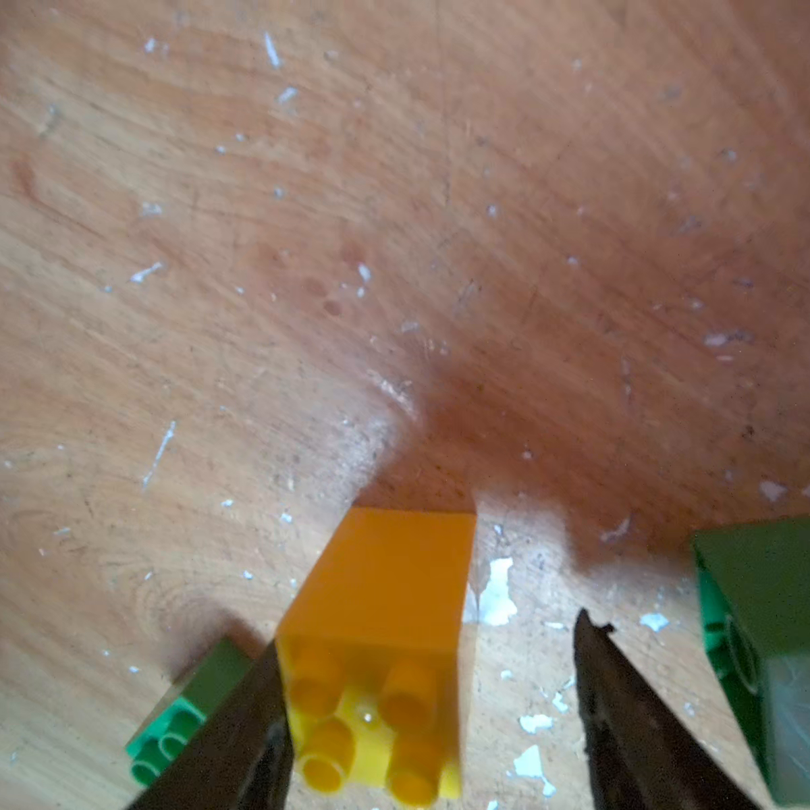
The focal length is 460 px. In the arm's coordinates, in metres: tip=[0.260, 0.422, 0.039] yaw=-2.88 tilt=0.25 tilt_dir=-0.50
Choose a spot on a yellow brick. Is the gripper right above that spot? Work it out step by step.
Yellow brick: at (375, 673)
Where the gripper would land: (443, 656)
Error right in the picture ≈ -0.009 m
Error up in the picture ≈ 0.013 m, ignoring height (the point only appears below the landing spot because of the viewpoint)
Picture right, in the arm's axes = (cos(yaw), sin(yaw)) = (cos(-2.88), sin(-2.88)) = (-0.966, -0.259)
Picture up, in the arm's axes = (-sin(yaw), cos(yaw)) = (0.259, -0.966)
Move = error right × picture right + error up × picture up = -0.009 × (-0.966, -0.259) + 0.013 × (0.259, -0.966) = (0.012, -0.010) m
Target = tip + move = (0.260, 0.422) + (0.012, -0.010) = (0.272, 0.412) m
Distance to move = √(0.012² + (-0.010)²) = 0.016 m
Lined up (within 0.02 m)? 0.016 < 0.02, so yes
